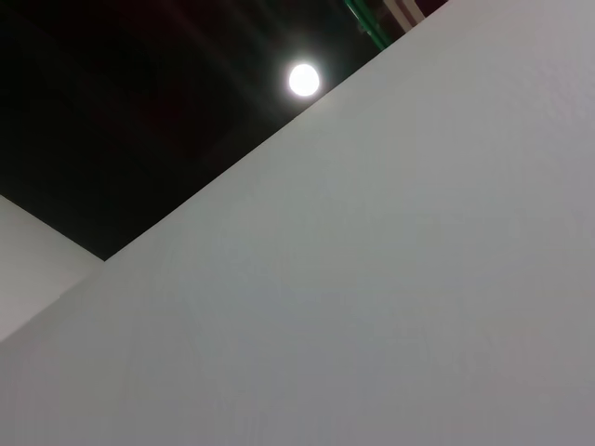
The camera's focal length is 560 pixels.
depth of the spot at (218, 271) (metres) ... 1.02
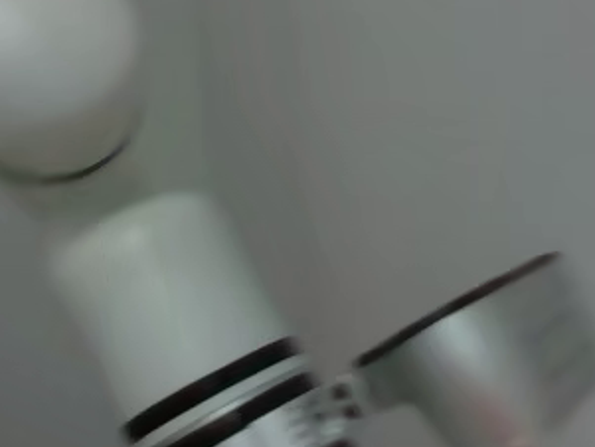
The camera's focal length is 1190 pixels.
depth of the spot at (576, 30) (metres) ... 0.70
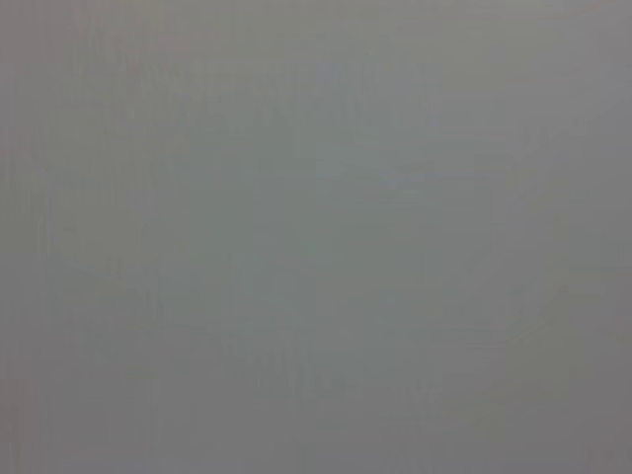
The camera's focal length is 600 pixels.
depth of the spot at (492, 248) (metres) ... 0.48
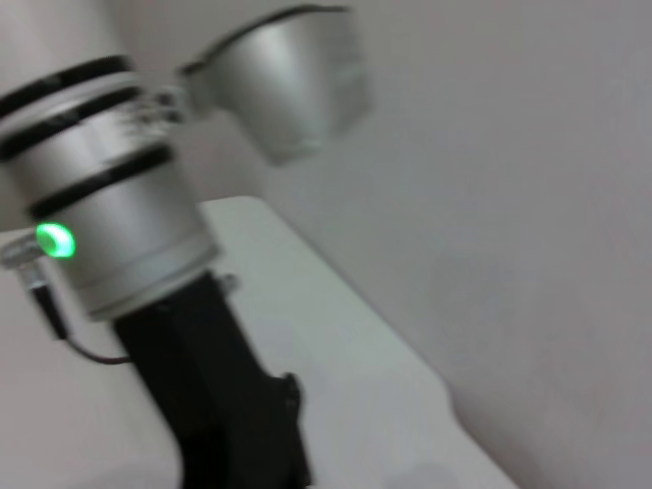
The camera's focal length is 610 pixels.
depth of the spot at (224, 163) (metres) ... 0.86
